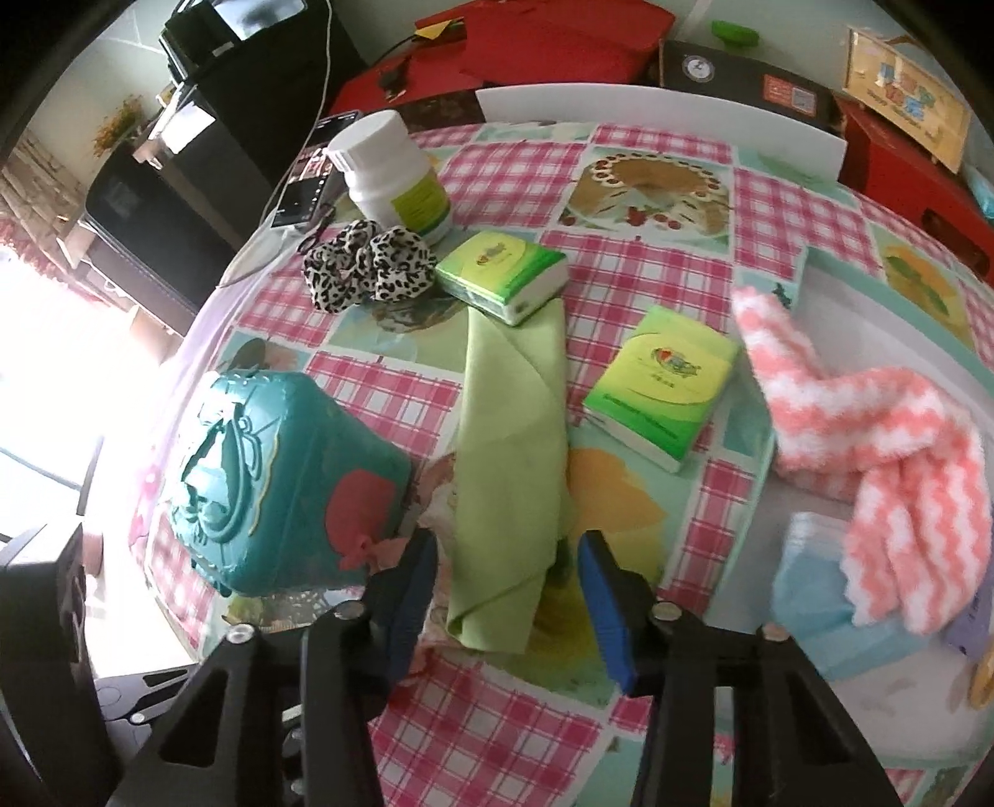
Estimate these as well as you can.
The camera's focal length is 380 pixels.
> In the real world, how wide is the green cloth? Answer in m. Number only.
0.044
